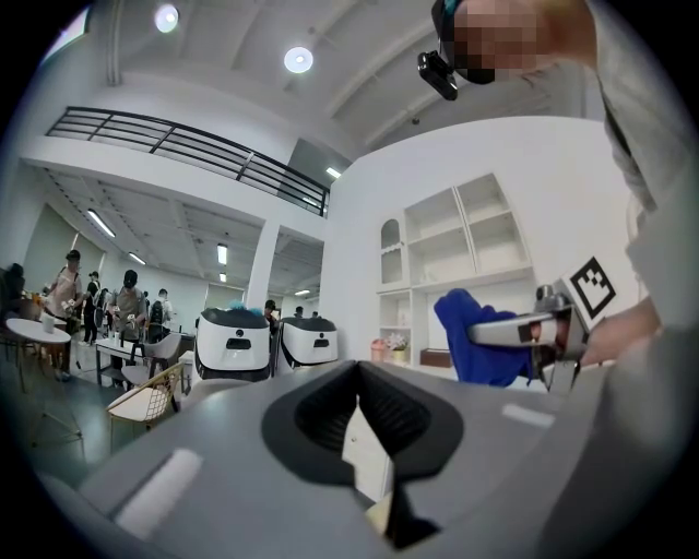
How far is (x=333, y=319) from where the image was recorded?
202.9cm

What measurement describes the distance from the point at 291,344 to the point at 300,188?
282.2 cm

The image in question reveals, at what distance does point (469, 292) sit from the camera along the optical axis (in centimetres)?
98.3

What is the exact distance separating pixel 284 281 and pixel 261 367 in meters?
4.530

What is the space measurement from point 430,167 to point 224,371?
242.0 centimetres

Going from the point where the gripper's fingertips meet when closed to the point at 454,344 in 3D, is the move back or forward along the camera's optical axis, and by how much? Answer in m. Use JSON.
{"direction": "forward", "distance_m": 0.083}

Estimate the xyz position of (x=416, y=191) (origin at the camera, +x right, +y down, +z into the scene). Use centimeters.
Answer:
(63.6, -87.2, 146.8)

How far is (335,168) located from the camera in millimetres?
3977

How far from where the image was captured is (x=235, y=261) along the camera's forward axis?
3.800 metres

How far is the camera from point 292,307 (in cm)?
568.8

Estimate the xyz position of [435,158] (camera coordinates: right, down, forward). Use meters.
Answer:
(0.836, -1.222, 1.352)

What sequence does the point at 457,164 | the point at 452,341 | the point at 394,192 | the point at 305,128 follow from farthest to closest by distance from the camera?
the point at 305,128 > the point at 394,192 > the point at 457,164 > the point at 452,341

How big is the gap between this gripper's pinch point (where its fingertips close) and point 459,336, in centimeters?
15.6

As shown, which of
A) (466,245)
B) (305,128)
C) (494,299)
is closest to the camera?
(494,299)

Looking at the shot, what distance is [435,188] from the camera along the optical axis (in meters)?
1.318

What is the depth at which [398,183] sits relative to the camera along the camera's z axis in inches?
65.83

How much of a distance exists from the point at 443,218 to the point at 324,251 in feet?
5.805

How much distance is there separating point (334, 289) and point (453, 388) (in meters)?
2.089

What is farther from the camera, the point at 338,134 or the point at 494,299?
the point at 338,134

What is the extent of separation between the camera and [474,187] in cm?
87.6

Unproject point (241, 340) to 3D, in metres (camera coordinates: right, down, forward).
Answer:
(-0.752, 0.415, 0.964)

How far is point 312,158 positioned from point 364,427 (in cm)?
498.4

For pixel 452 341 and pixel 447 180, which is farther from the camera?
pixel 447 180

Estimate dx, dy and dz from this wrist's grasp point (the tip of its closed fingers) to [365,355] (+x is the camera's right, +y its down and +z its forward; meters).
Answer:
(0.117, 0.696, 1.423)

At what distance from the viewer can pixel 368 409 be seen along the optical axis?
0.092m

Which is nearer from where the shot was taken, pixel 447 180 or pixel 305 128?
pixel 447 180

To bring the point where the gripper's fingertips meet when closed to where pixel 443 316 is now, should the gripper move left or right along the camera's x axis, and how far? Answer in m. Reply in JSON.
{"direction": "right", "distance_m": 0.116}
